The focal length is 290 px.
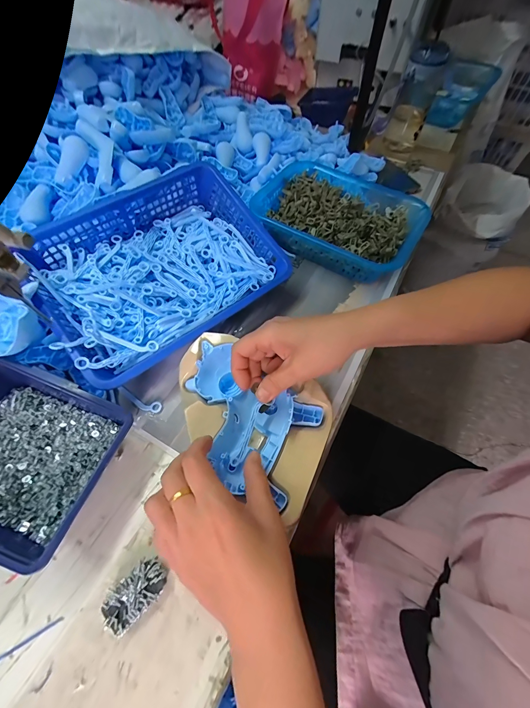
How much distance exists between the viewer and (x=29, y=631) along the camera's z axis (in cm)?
25.2

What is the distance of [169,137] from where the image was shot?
0.461m

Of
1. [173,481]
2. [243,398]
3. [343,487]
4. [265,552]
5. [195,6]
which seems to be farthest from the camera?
[195,6]

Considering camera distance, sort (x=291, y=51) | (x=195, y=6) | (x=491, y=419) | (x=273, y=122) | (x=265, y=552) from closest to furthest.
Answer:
(x=265, y=552) < (x=273, y=122) < (x=291, y=51) < (x=195, y=6) < (x=491, y=419)

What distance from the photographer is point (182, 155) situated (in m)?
0.498

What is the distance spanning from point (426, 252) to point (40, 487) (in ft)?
4.034

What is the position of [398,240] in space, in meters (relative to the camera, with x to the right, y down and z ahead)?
(0.206, -0.176, 0.441)

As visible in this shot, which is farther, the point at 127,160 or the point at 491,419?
the point at 491,419

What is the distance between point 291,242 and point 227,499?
0.395 m

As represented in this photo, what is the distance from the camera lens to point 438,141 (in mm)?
734

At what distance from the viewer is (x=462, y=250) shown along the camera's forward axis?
102.5 cm

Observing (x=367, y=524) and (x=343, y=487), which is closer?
(x=367, y=524)

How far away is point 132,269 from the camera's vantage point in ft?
1.217

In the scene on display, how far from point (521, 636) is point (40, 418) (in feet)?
1.342

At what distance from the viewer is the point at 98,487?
308 millimetres

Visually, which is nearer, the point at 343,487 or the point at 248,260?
the point at 248,260

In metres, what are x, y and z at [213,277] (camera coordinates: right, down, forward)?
(-0.075, -0.111, 0.415)

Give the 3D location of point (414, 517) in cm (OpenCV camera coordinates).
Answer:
(19.0, 20.9, 36.6)

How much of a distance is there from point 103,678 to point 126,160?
59.2 centimetres

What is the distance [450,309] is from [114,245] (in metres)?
0.415

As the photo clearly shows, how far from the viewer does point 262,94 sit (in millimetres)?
758

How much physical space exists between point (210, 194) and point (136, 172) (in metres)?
0.111

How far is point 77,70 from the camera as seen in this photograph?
0.460m
